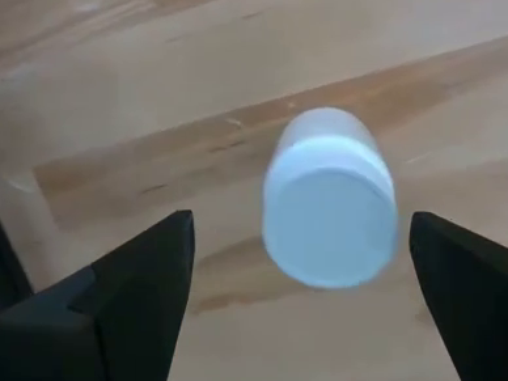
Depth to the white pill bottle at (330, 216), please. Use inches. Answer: 4.5
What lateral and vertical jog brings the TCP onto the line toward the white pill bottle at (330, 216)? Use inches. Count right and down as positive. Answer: [0.3, 0.0]
